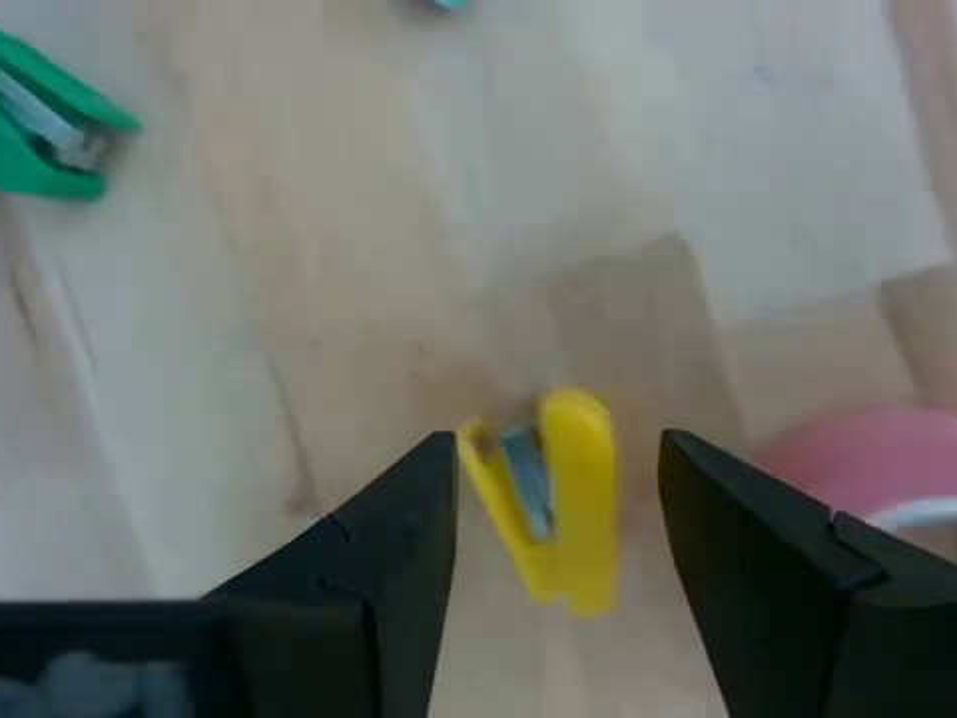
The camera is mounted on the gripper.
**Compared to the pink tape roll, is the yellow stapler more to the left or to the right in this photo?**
left

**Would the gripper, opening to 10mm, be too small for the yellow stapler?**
yes

